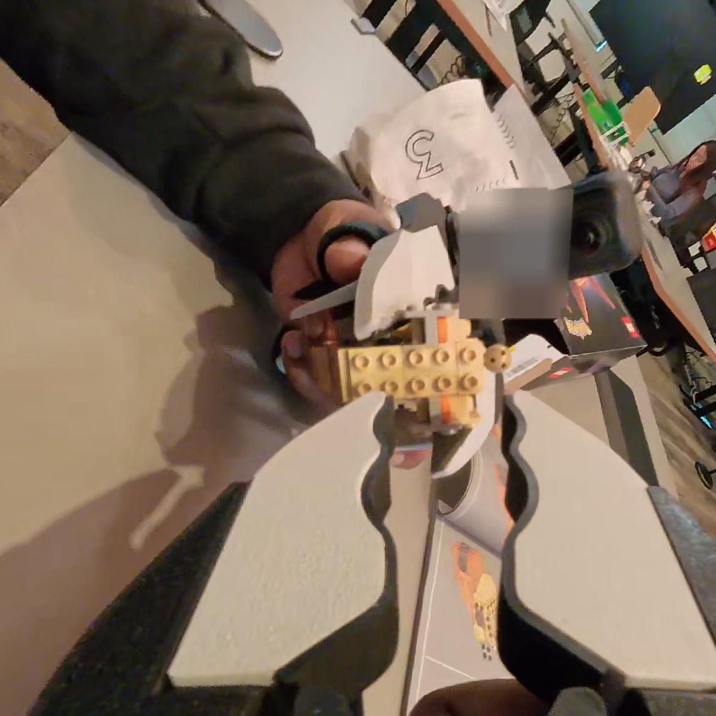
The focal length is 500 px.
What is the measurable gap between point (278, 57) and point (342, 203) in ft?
0.93

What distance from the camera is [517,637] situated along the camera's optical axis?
0.06 m

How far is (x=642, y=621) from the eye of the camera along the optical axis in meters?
0.06

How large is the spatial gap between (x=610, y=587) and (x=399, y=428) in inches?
3.88

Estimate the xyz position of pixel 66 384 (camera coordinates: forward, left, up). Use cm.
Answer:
(23.7, 11.8, -1.5)

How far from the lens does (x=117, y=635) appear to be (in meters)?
0.07

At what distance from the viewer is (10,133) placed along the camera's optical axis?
1.39m

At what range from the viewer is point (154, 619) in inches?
2.76

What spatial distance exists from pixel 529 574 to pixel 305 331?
209 mm

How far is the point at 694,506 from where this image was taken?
3.11 m

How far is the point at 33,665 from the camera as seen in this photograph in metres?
0.17

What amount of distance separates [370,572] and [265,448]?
0.687 ft

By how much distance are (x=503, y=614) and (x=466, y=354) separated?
93 mm

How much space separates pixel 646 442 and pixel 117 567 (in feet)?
2.25

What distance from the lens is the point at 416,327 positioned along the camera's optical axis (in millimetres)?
154

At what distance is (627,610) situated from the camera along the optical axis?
0.06 m

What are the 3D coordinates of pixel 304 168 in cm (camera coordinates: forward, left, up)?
(31.5, 2.5, 10.3)

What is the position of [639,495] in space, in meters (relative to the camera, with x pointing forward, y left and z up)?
(0.081, -0.052, -0.025)
